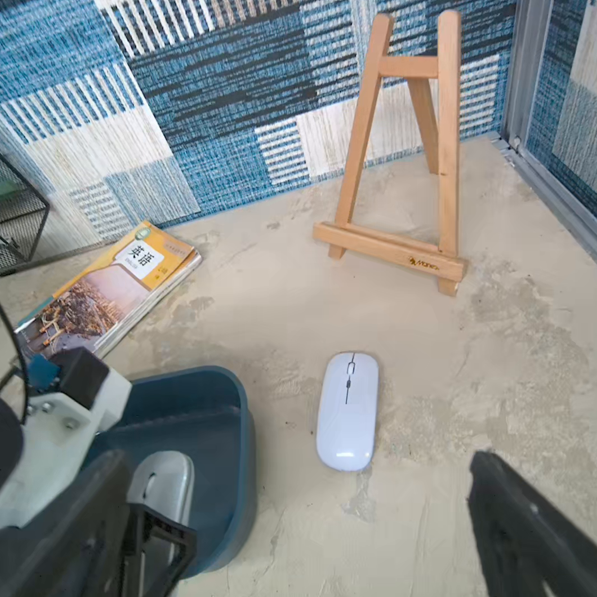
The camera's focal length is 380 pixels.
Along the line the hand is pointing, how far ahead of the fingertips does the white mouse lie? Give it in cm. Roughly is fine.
23 centimeters from the fingertips.

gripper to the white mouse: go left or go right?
Confirmed: right.

